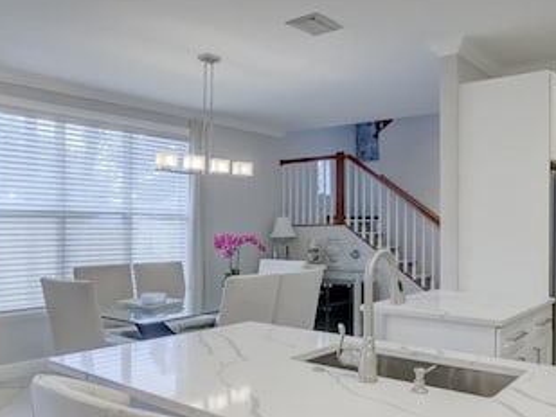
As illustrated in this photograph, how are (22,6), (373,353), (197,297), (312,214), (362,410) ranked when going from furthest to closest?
1. (312,214)
2. (197,297)
3. (22,6)
4. (373,353)
5. (362,410)

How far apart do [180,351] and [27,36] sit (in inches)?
105

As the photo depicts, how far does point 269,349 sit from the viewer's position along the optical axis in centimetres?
198

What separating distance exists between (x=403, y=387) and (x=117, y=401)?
787mm

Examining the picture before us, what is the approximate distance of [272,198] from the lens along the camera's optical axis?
280 inches

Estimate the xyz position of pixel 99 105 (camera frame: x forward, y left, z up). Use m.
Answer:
(5.13, 1.71, 0.98)

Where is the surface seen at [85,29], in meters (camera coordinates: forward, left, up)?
(3.44, 1.24, 1.14)

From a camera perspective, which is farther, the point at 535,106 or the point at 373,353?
the point at 535,106

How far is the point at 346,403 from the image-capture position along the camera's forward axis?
139 centimetres

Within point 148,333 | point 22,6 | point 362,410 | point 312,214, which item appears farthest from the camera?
point 312,214

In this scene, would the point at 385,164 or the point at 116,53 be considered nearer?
the point at 116,53

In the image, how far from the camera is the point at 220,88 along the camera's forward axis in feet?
16.5

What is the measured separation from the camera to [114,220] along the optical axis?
5288mm

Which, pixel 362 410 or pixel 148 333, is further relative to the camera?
pixel 148 333

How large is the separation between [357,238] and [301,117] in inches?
61.1

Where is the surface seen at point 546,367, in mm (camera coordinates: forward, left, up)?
(1789, -854, -513)

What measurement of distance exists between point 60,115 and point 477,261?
369 centimetres

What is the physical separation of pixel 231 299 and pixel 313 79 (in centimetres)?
219

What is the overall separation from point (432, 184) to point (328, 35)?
4.16 metres

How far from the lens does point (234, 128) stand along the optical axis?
260 inches

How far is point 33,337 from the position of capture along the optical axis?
15.0ft

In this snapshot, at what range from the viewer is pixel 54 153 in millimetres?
4835

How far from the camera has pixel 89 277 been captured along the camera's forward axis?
4144 mm
